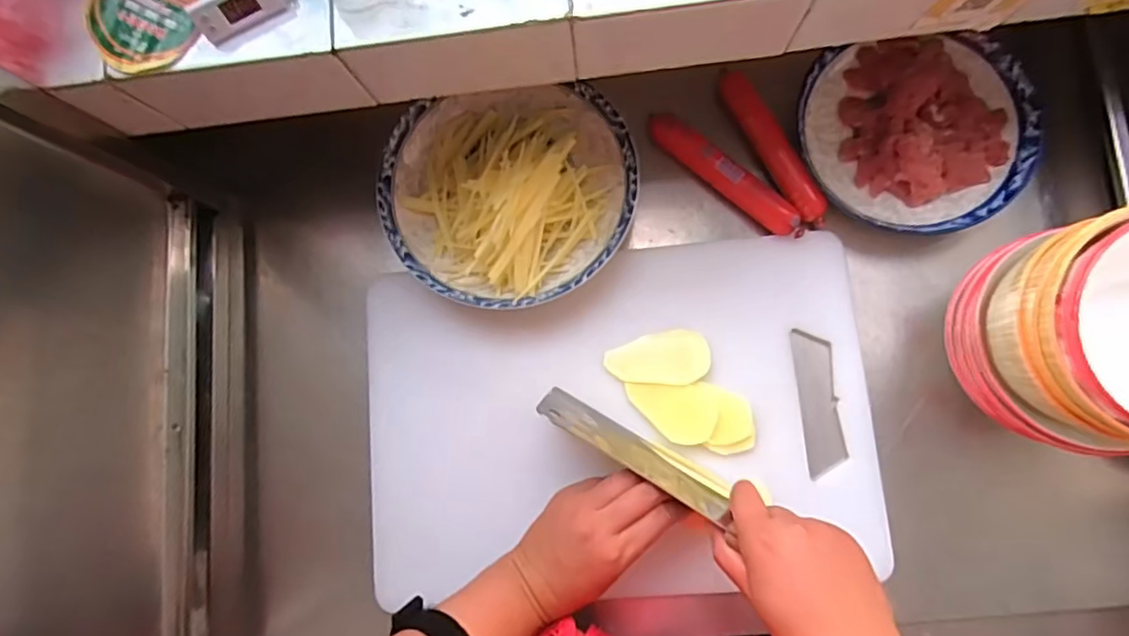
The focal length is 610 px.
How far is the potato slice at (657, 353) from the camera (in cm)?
52.8
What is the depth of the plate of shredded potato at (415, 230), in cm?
52.9
